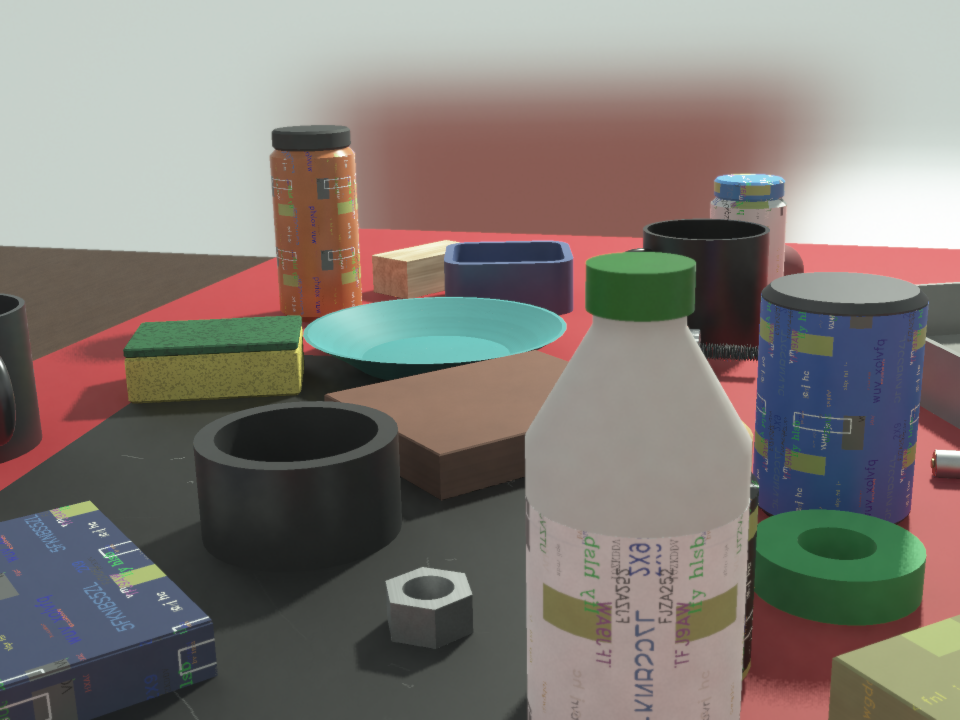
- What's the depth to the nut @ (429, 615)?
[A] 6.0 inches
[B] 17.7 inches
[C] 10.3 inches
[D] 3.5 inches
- [B] 17.7 inches
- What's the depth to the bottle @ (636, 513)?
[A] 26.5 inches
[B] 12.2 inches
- [B] 12.2 inches
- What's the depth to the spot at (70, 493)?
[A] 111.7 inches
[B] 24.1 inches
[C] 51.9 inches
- [B] 24.1 inches
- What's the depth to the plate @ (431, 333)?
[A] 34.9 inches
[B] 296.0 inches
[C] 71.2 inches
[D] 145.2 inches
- [A] 34.9 inches
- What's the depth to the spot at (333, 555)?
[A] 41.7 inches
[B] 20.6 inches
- [B] 20.6 inches
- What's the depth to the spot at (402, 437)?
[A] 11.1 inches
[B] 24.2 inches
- [B] 24.2 inches
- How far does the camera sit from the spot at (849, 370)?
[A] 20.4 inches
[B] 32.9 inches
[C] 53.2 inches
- [A] 20.4 inches
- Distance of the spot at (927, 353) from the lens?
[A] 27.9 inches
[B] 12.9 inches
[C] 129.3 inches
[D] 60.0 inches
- [A] 27.9 inches
